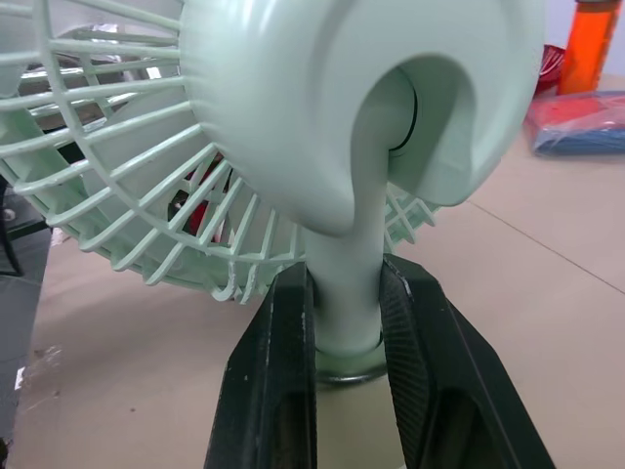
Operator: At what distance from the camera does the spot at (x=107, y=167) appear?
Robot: 70 millimeters
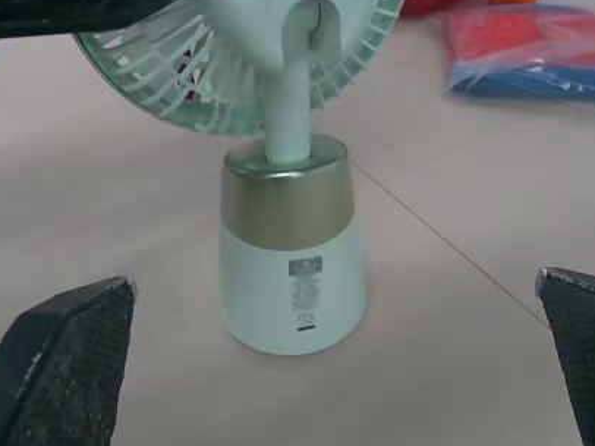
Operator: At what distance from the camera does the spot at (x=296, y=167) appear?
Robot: 240 millimeters
